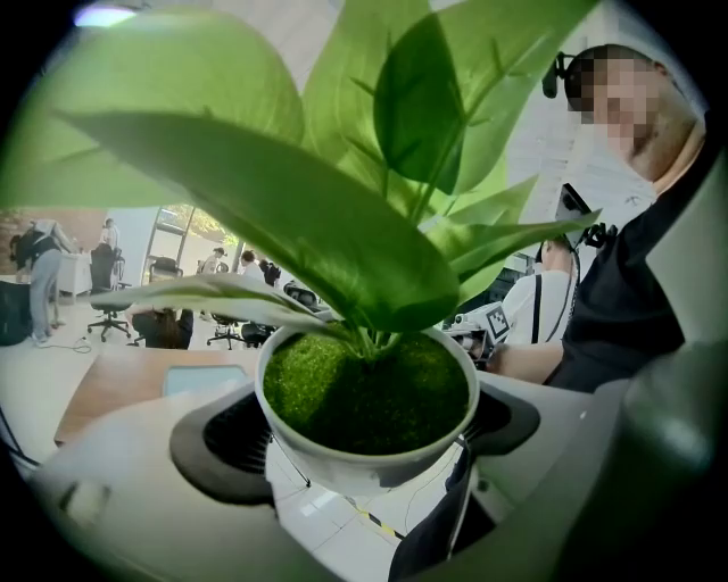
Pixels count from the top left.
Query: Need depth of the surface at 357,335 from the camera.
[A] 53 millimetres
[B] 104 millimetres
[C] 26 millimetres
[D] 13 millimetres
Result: B
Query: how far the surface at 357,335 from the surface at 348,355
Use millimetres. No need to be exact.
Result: 13 millimetres
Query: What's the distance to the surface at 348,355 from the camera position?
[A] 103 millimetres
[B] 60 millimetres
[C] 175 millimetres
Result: A
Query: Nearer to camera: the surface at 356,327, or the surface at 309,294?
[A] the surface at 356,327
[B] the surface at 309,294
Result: A
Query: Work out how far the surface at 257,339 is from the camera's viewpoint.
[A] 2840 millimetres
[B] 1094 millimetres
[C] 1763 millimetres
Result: C
